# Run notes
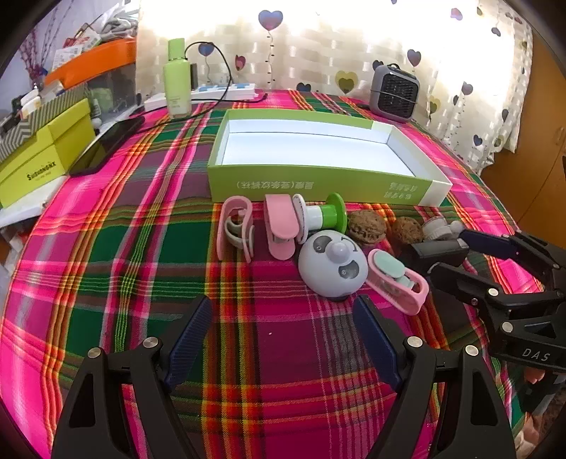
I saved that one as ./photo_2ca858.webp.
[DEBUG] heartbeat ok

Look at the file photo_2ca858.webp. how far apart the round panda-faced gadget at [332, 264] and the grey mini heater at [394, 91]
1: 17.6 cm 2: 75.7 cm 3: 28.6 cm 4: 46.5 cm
4
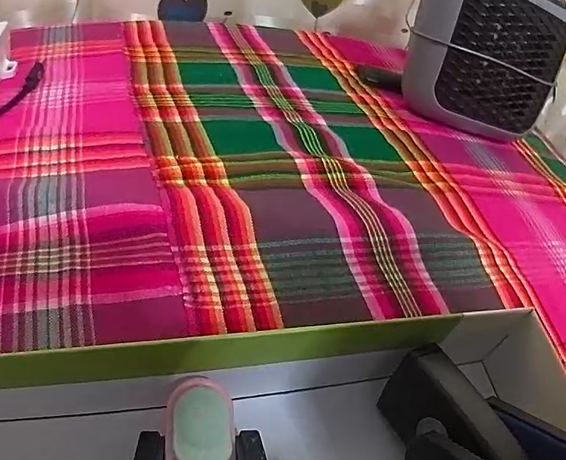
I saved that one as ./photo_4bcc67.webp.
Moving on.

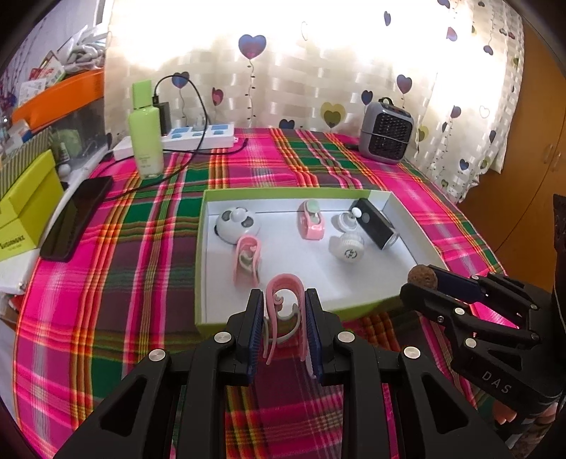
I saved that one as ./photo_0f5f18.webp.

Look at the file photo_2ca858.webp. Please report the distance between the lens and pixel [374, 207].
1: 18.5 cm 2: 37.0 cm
1
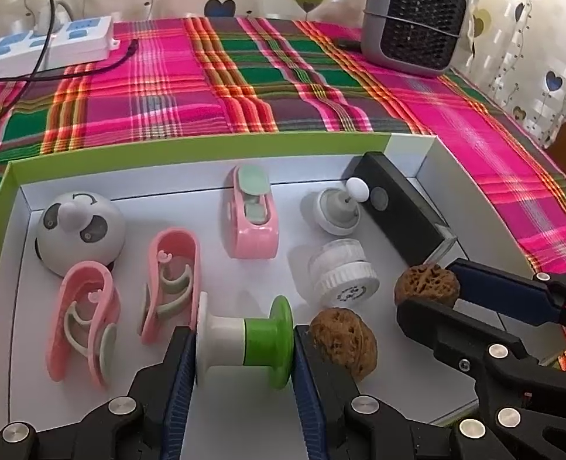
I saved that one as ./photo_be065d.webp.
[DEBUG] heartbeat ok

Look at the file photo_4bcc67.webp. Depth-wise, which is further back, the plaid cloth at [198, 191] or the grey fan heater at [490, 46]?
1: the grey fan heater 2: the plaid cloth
1
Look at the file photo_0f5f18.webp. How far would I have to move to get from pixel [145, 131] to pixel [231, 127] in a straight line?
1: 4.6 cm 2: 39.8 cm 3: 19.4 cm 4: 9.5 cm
3
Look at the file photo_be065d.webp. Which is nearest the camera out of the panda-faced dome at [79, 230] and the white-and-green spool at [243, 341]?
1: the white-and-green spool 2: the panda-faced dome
1
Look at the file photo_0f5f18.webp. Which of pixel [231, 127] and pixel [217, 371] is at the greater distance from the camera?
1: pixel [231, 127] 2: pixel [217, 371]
1
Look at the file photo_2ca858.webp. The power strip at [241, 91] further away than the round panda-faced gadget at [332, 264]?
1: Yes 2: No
1
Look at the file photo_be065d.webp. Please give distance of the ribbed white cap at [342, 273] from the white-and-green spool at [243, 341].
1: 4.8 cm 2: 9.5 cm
1
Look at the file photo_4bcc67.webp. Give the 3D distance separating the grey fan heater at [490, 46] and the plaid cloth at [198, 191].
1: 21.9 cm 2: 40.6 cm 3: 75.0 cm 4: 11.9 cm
1
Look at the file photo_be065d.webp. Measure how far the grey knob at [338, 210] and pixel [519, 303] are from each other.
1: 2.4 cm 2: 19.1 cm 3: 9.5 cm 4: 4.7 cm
3
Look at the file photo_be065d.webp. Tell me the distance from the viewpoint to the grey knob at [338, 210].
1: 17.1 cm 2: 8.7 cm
1
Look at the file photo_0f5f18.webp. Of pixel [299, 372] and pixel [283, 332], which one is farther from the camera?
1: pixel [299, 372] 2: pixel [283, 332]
1
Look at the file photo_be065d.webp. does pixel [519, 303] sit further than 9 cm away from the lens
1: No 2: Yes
2
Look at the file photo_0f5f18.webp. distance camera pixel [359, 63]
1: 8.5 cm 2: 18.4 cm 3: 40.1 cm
3
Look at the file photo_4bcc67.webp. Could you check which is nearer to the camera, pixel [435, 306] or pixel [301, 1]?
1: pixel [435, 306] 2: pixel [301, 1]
1
